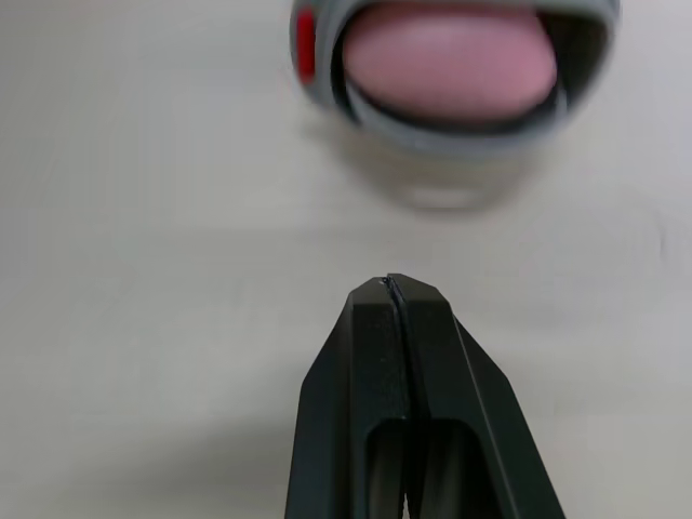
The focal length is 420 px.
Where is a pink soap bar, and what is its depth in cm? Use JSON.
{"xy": [457, 43], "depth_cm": 9.8}
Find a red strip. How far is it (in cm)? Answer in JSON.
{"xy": [306, 16], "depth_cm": 10.6}
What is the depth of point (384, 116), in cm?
11.0
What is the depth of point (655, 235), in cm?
13.0
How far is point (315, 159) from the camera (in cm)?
13.1
